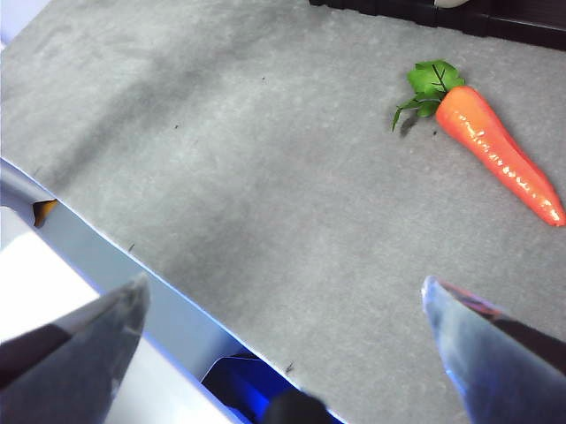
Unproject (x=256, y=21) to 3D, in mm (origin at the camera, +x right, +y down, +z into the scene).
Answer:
(-44, -253, 534)

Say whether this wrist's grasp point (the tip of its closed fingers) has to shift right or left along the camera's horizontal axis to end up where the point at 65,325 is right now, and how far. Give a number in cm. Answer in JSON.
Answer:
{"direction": "left", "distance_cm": 5.3}

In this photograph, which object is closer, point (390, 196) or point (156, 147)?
point (390, 196)

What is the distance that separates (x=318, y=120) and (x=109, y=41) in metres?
0.411

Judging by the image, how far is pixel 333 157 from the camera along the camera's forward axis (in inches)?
15.69

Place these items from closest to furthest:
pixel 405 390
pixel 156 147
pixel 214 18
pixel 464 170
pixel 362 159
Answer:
pixel 405 390 → pixel 464 170 → pixel 362 159 → pixel 156 147 → pixel 214 18

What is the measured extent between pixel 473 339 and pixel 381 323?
8.68 inches

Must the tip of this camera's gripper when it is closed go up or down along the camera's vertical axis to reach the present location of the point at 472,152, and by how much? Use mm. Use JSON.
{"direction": "up", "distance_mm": 75}

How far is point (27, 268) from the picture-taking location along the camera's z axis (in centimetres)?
46.9

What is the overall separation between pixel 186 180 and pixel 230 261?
0.120 m

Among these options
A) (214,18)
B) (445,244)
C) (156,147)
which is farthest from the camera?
(214,18)

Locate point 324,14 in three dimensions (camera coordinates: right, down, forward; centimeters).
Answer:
(4.2, -24.4, 49.7)

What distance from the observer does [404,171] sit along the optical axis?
36.8 centimetres

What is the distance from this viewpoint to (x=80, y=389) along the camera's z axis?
0.093 meters

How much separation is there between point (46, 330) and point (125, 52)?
605 millimetres

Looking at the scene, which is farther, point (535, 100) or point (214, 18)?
point (214, 18)

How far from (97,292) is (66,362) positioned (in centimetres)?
37.1

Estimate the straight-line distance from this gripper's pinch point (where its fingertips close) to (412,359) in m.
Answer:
0.207

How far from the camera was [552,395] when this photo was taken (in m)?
0.080

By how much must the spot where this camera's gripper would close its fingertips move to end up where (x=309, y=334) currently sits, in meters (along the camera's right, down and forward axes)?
(0.016, 0.077, 0.198)

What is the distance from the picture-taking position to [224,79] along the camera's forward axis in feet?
1.652

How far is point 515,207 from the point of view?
323 millimetres

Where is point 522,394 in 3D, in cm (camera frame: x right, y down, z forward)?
(5.1, 4.1, 8.8)

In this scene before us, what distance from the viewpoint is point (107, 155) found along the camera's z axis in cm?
51.0

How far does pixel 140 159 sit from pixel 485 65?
1.289ft

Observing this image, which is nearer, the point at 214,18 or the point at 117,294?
the point at 117,294

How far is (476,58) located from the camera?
39.7cm
